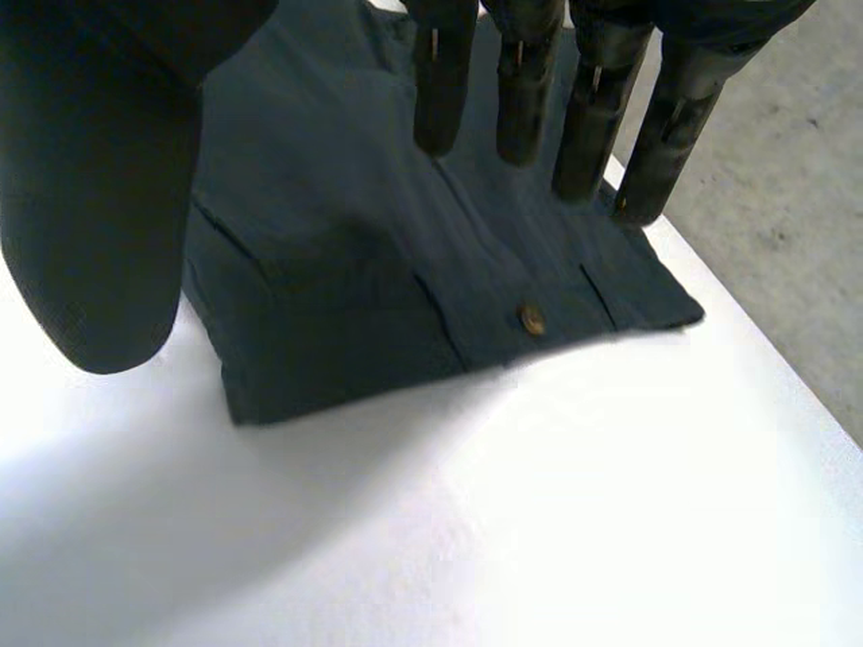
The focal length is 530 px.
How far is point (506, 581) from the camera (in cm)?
19.5
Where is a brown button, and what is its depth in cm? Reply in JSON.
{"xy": [531, 317], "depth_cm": 31.1}
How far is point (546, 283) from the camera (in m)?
0.342
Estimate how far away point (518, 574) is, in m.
0.201
